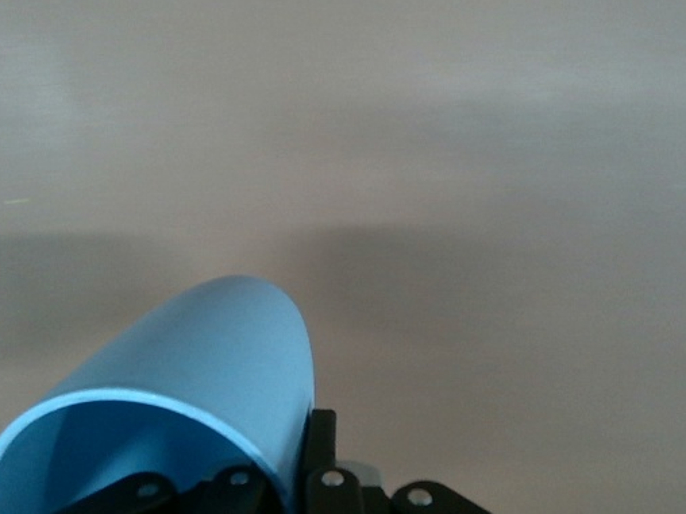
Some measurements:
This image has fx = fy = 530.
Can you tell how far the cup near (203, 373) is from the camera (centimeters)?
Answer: It's roughly 12.3 centimeters from the lens.
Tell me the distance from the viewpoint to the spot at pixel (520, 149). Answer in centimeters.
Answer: 34.3 centimeters or so.
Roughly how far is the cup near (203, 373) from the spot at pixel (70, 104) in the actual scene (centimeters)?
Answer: Around 23.3 centimeters, point to point.
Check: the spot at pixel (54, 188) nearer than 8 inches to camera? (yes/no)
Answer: No
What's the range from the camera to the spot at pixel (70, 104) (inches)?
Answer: 11.4 inches from the camera.
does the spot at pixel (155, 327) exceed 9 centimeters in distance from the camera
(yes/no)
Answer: Yes
